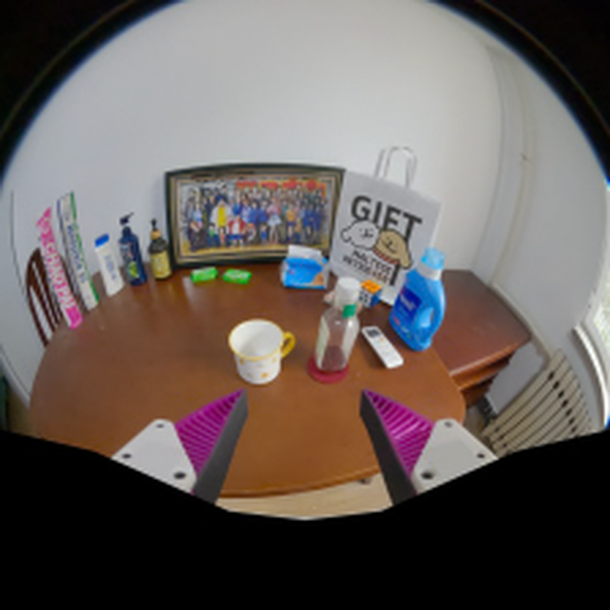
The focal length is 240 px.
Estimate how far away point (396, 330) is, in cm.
59.7
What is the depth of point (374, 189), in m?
0.576
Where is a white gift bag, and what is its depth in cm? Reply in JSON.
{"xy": [382, 227], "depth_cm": 61.0}
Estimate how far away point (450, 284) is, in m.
0.991
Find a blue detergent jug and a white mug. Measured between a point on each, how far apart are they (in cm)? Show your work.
Blue detergent jug: pixel (418, 311), depth ≈ 51.9 cm
White mug: pixel (260, 347), depth ≈ 48.0 cm
Difference in the image plane ≈ 36.6 cm
Depth difference = 51.9 − 48.0 = 3.9 cm
Distance = √(difference in the image plane² + depth difference²) = √(36.6² + 3.9²) = 36.8 cm
